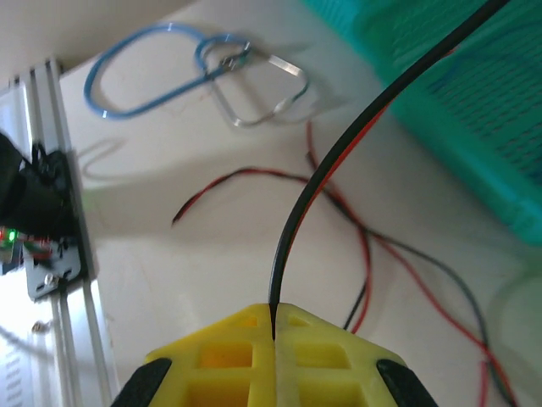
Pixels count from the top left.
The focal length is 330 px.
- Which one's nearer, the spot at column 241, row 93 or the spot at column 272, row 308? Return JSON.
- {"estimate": "spot at column 272, row 308"}
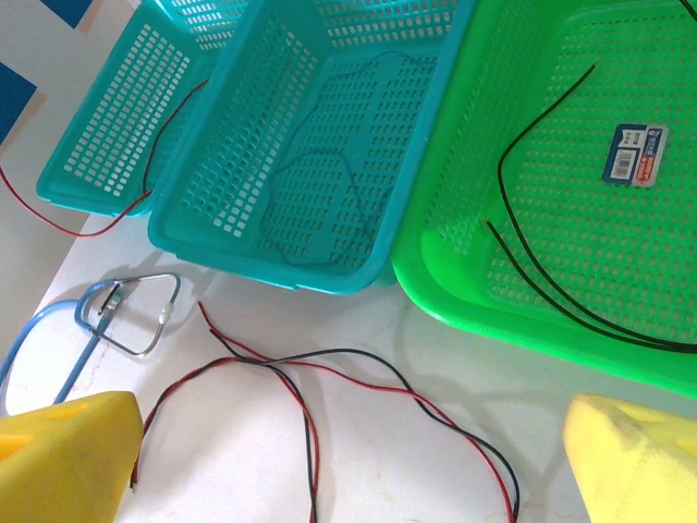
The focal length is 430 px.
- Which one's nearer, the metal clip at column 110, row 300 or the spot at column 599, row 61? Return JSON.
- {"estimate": "spot at column 599, row 61"}
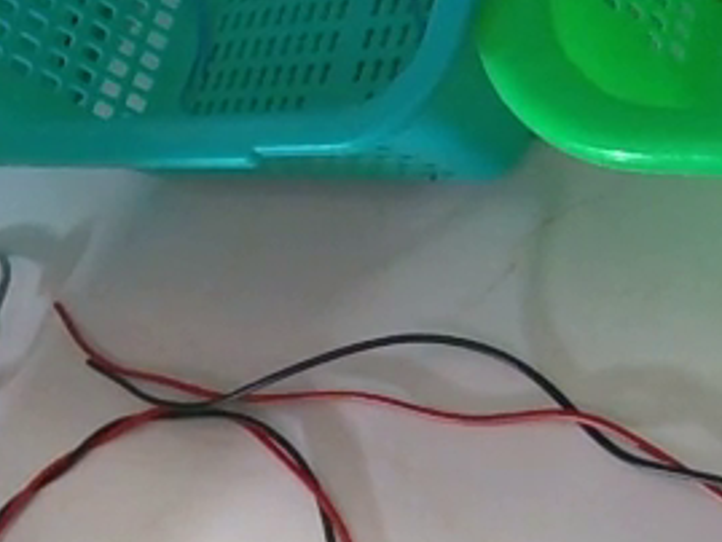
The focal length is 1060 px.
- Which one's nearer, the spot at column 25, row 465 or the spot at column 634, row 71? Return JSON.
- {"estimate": "spot at column 634, row 71"}
